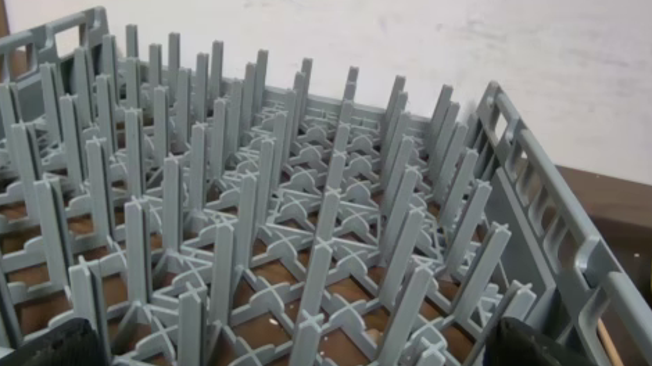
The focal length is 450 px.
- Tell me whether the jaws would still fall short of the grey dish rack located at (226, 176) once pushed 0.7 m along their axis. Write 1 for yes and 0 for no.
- 0
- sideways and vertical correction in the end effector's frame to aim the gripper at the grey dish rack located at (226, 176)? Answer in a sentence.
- Go 0.057 m to the left and 0.105 m down.
